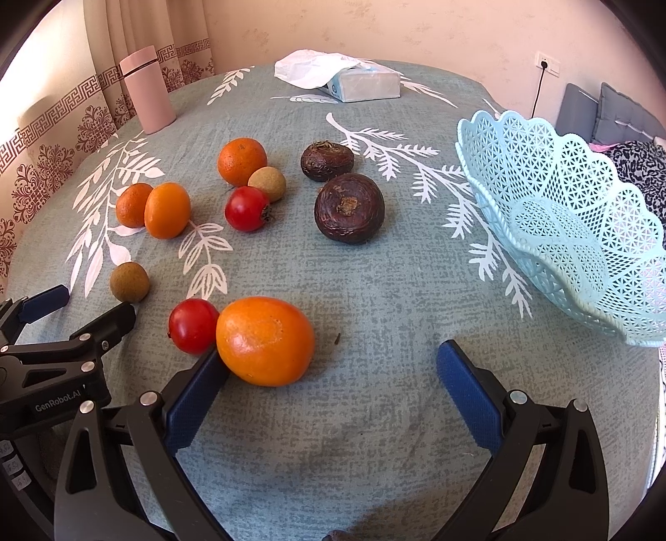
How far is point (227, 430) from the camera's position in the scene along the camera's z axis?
0.087 metres

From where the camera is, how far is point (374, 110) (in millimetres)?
254

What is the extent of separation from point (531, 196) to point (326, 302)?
0.644ft

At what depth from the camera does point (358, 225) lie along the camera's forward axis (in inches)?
5.24

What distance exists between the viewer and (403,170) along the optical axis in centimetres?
18.4

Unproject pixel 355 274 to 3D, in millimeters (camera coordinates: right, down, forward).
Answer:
(13, 1, 134)

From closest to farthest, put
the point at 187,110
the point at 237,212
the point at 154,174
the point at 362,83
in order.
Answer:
the point at 237,212 < the point at 154,174 < the point at 362,83 < the point at 187,110

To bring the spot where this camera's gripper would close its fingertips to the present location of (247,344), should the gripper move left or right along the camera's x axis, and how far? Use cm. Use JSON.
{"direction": "left", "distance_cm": 3.1}

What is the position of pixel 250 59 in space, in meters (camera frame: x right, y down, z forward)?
(-0.328, -0.882, 0.740)

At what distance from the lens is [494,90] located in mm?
762

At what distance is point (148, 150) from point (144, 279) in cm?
25.3

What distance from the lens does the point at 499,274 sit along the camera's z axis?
5.03 inches

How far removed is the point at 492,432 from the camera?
0.054 metres

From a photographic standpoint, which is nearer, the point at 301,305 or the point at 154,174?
the point at 301,305

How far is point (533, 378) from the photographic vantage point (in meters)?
0.091

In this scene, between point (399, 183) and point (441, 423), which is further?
point (399, 183)

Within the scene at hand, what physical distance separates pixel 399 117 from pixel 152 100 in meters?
0.382

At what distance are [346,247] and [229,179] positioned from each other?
10.4cm

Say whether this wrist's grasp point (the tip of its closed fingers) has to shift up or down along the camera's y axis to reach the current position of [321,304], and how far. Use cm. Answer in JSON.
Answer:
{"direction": "up", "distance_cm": 2.2}

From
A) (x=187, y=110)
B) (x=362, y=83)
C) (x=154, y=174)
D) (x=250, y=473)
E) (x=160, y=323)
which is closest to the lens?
(x=250, y=473)

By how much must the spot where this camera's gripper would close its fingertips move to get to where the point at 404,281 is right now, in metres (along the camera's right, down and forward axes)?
(0.037, -0.032, 0.000)

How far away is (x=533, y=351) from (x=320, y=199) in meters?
0.145

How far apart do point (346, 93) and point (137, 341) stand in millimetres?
332

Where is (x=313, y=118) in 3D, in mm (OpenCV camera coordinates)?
(-18, -171, 246)

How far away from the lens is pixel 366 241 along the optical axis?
0.146m

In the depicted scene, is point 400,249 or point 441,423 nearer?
point 441,423

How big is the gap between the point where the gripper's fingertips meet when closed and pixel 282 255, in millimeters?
56
